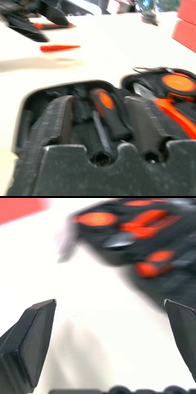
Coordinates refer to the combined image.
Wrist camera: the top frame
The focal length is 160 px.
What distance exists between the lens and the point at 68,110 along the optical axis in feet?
0.279

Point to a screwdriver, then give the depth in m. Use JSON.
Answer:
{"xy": [108, 112], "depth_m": 0.215}

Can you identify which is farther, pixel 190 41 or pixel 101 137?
pixel 190 41

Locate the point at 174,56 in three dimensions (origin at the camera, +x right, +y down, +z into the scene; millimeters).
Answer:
(201, -109, 430)

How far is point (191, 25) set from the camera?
17.28 inches

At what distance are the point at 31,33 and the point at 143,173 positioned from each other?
28.4 centimetres

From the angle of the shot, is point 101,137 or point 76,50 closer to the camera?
point 101,137

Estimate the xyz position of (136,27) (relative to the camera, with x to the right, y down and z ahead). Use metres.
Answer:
(0.142, -0.259, 0.597)

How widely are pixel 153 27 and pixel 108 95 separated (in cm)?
49.3

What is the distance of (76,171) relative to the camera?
2.12 inches

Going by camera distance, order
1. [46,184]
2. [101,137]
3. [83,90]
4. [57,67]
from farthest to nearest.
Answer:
[57,67] > [83,90] > [101,137] > [46,184]

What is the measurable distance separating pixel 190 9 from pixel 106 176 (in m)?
0.524

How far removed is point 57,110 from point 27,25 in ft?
0.806

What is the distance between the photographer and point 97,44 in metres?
0.459

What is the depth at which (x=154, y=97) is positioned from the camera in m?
0.246

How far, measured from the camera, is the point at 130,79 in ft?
0.885

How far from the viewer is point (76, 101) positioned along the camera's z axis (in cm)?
24.4

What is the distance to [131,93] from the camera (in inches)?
9.97
